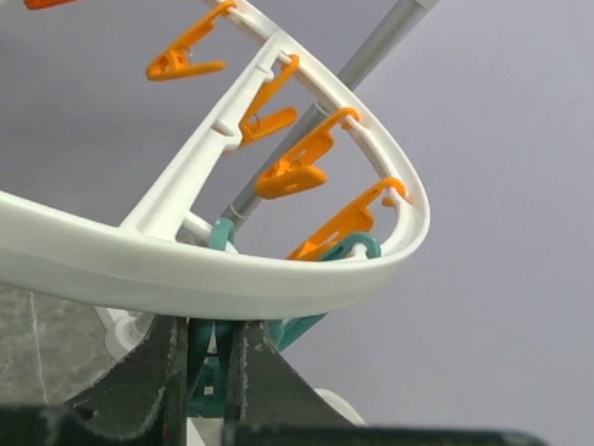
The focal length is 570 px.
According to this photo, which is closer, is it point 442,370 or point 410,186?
point 410,186

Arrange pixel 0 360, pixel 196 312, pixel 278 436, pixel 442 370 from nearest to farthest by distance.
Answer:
pixel 278 436
pixel 196 312
pixel 0 360
pixel 442 370

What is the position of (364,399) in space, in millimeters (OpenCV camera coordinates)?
(101, 266, 850)

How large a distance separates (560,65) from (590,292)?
0.919 feet

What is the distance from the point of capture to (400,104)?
838 mm

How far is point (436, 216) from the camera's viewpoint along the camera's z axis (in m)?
0.805

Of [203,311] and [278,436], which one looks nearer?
[278,436]

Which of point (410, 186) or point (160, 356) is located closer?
point (160, 356)

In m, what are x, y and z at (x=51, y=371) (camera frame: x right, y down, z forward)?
(-0.268, 0.162, 0.584)

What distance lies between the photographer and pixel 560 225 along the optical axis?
722 mm

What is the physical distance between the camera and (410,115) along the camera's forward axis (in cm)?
83.0

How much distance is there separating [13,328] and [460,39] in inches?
26.73

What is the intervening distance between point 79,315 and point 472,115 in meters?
0.575

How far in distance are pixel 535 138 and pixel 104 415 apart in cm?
75.5

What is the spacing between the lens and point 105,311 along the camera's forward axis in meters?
0.683

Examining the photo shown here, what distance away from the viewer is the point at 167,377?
3.50 inches

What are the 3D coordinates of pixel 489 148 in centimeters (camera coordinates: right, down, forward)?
(25.2, -9.7, 77.1)

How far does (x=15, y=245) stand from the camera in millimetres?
87

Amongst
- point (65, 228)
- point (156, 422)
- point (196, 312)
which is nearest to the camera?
point (156, 422)

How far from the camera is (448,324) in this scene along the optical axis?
2.593ft

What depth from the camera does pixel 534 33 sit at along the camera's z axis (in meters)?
0.747

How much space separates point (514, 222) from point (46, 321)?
59.3 centimetres

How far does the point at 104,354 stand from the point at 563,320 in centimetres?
56.2
